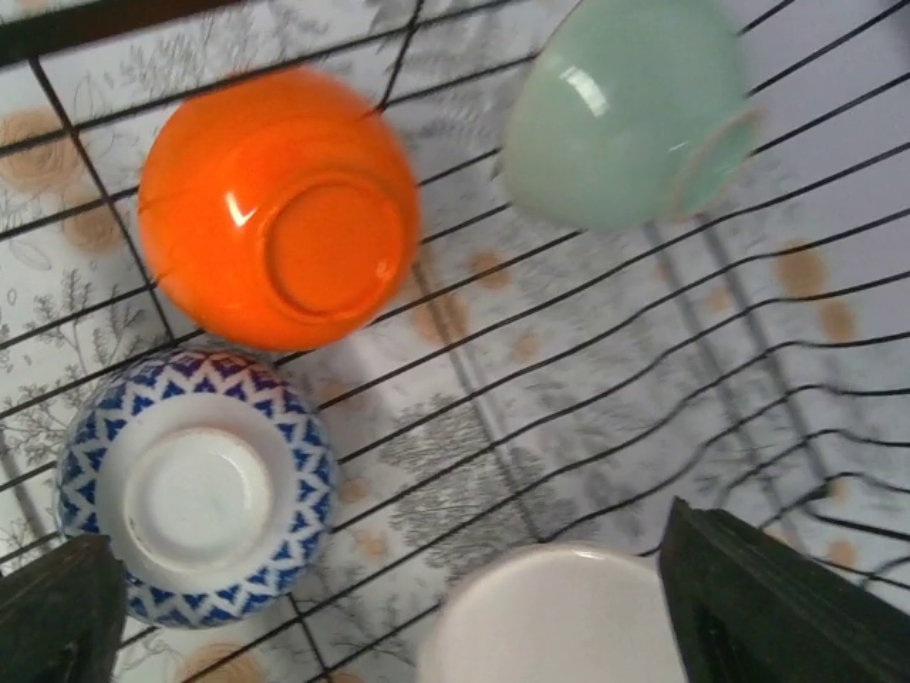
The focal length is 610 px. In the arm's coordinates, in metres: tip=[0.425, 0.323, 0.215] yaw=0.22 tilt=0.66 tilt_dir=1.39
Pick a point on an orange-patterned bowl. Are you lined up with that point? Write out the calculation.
Orange-patterned bowl: pixel (280, 214)
Going straight down, the gripper lands at: (289, 495)
Gap right in the picture ≈ -0.008 m
Gap up in the picture ≈ 0.095 m
Picture right, in the arm's axes = (cos(yaw), sin(yaw)) = (cos(0.22), sin(0.22)) = (0.976, 0.218)
Picture up, in the arm's axes = (-sin(yaw), cos(yaw)) = (-0.218, 0.976)
Move = gap right × picture right + gap up × picture up = -0.008 × (0.976, 0.218) + 0.095 × (-0.218, 0.976) = (-0.029, 0.091) m
Goal = tip + move = (0.425, 0.323) + (-0.029, 0.091) = (0.396, 0.414) m
Distance to move = √((-0.029)² + 0.091²) = 0.096 m
Lined up (within 0.02 m)? 0.096 ≥ 0.02, so no
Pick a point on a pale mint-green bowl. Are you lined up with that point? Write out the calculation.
Pale mint-green bowl: pixel (633, 134)
Going straight down, the gripper lands at: (289, 495)
Gap right in the picture ≈ 0.126 m
Gap up in the picture ≈ 0.138 m
Picture right, in the arm's axes = (cos(yaw), sin(yaw)) = (cos(0.22), sin(0.22)) = (0.976, 0.218)
Picture up, in the arm's axes = (-sin(yaw), cos(yaw)) = (-0.218, 0.976)
Move = gap right × picture right + gap up × picture up = 0.126 × (0.976, 0.218) + 0.138 × (-0.218, 0.976) = (0.093, 0.162) m
Goal = tip + move = (0.425, 0.323) + (0.093, 0.162) = (0.518, 0.485) m
Distance to move = √(0.093² + 0.162²) = 0.187 m
Lined up (within 0.02 m)? 0.187 ≥ 0.02, so no
